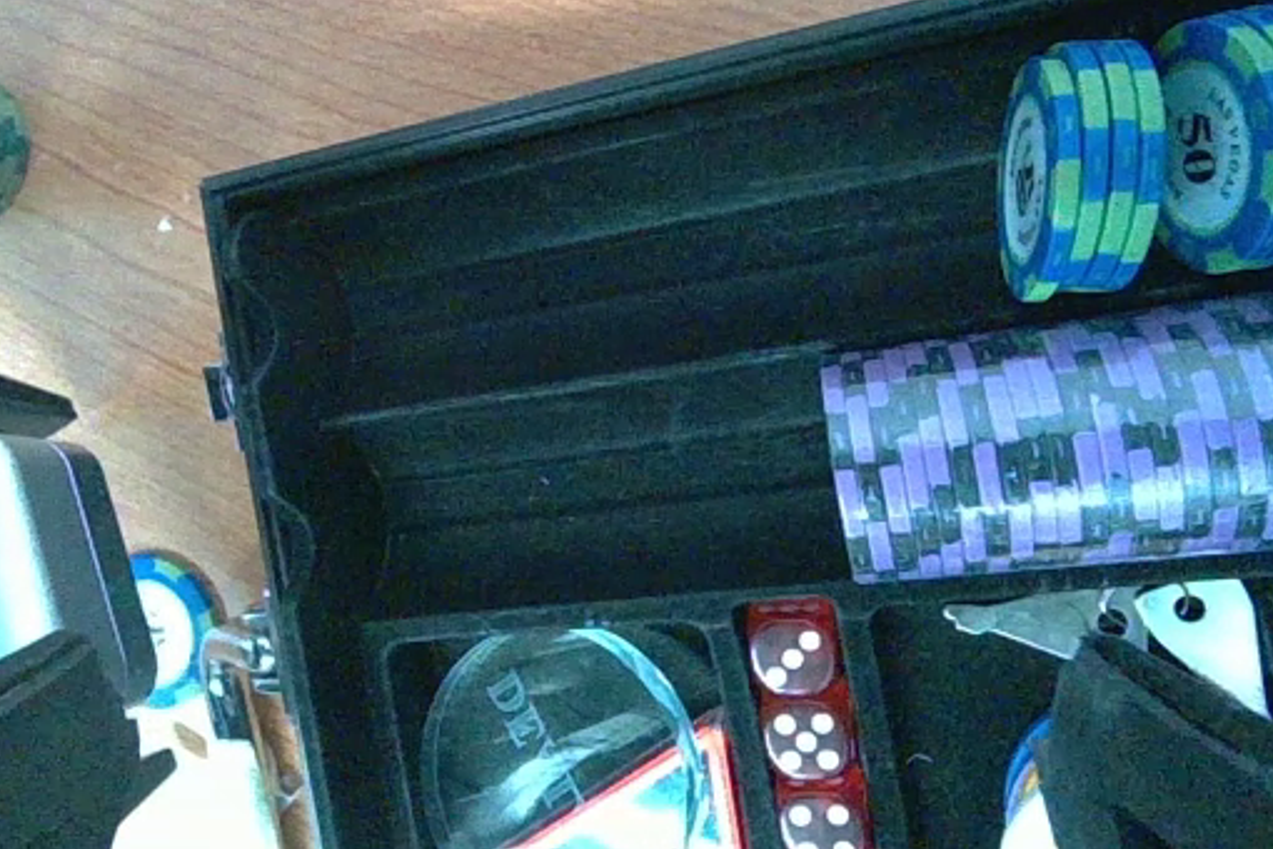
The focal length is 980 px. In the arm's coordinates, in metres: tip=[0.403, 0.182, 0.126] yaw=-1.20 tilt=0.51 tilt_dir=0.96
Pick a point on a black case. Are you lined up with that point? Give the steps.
Black case: pixel (532, 328)
Where the gripper would land: (739, 495)
Offset right in the image ≈ -0.044 m
Offset up in the image ≈ 0.032 m
Image right, in the arm's axes = (cos(yaw), sin(yaw)) = (cos(-1.20), sin(-1.20)) = (0.362, -0.932)
Image up, in the arm's axes = (-sin(yaw), cos(yaw)) = (0.932, 0.362)
Move = offset right × image right + offset up × image up = -0.044 × (0.362, -0.932) + 0.032 × (0.932, 0.362) = (0.014, 0.053) m
Target = tip + move = (0.403, 0.182) + (0.014, 0.053) = (0.417, 0.235) m
Distance to move = √(0.014² + 0.053²) = 0.055 m
Lined up (within 0.02 m)? 0.055 ≥ 0.02, so no
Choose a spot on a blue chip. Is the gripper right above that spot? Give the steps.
Blue chip: pixel (1236, 163)
Where the gripper would land: (739, 495)
Offset right in the image ≈ 0.078 m
Offset up in the image ≈ 0.059 m
Image right, in the arm's axes = (cos(yaw), sin(yaw)) = (cos(-1.20), sin(-1.20)) = (0.362, -0.932)
Image up, in the arm's axes = (-sin(yaw), cos(yaw)) = (0.932, 0.362)
Move = offset right × image right + offset up × image up = 0.078 × (0.362, -0.932) + 0.059 × (0.932, 0.362) = (0.083, -0.051) m
Target = tip + move = (0.403, 0.182) + (0.083, -0.051) = (0.486, 0.131) m
Distance to move = √(0.083² + (-0.051)²) = 0.097 m
Lined up (within 0.02 m)? 0.097 ≥ 0.02, so no
